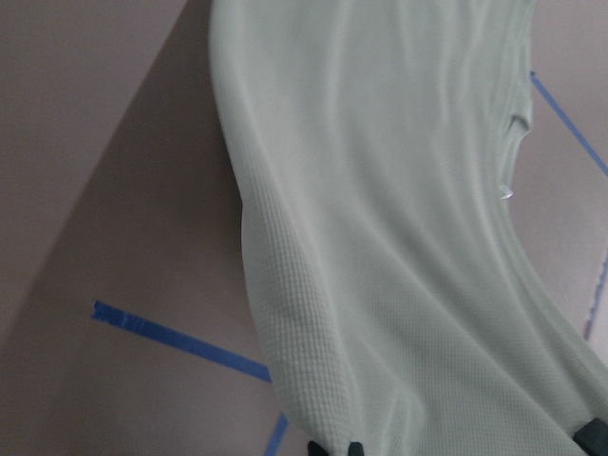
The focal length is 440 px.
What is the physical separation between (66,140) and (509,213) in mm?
418

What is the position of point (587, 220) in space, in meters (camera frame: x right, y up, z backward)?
(0.363, 0.012, -0.566)

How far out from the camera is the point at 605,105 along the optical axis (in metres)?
0.59

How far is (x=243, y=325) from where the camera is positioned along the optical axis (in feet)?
1.01

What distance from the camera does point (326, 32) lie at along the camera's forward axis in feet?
1.09

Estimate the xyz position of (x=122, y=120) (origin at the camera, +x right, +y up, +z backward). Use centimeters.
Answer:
(-11.0, 6.6, -26.6)

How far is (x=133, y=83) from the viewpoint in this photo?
0.882ft

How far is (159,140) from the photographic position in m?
0.28

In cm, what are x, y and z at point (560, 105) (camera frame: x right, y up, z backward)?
(30.7, 14.9, -52.7)

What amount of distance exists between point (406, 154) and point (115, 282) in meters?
0.24

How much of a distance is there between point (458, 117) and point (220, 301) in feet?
0.90

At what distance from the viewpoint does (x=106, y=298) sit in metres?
0.26

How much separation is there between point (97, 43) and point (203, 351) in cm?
20.0

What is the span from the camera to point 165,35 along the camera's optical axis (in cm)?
27.8

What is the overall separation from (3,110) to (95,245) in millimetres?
86

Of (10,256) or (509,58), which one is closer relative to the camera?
(10,256)

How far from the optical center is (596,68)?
57.3 centimetres

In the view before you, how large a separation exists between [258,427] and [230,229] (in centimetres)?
14.3

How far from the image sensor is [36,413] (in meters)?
0.24

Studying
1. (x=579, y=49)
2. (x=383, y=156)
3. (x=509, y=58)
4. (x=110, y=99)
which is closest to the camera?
(x=110, y=99)

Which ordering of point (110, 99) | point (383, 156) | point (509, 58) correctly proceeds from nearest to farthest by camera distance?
point (110, 99), point (383, 156), point (509, 58)

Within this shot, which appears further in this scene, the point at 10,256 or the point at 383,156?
the point at 383,156

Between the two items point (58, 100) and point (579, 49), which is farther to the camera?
point (579, 49)
